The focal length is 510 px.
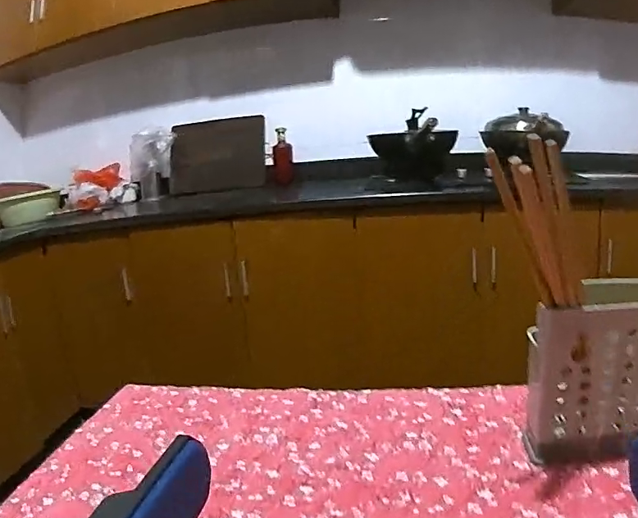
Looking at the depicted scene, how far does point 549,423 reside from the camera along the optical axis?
1.196 feet

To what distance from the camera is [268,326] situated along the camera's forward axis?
1.606 m

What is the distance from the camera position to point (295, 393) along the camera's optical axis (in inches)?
22.08

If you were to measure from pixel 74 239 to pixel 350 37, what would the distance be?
131.5 cm

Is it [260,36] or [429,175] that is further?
[260,36]

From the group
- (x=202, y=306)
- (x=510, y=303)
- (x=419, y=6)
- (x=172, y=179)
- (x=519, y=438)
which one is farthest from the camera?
(x=172, y=179)

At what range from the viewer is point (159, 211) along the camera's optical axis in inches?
66.00

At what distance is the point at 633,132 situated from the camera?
1.817 m

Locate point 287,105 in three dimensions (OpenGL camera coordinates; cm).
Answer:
(-14.6, 63.1, -203.2)

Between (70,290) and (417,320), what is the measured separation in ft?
4.038

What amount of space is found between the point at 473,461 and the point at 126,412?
0.385 meters

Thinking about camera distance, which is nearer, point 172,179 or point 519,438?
point 519,438

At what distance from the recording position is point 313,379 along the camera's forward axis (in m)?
1.624

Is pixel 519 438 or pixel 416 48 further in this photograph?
pixel 416 48

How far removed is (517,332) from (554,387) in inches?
48.30

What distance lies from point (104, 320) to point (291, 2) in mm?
1317

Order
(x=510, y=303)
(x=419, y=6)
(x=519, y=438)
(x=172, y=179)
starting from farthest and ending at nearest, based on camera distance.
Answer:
(x=172, y=179), (x=419, y=6), (x=510, y=303), (x=519, y=438)

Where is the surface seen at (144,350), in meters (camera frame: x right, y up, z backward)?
(-0.622, -0.306, -1.692)

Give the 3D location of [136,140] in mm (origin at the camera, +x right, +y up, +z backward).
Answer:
(-793, 503, -2034)

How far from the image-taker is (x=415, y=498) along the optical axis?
1.176ft

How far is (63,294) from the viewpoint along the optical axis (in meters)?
1.703

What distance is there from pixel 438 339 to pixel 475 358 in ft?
0.452

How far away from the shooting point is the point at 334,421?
19.28 inches
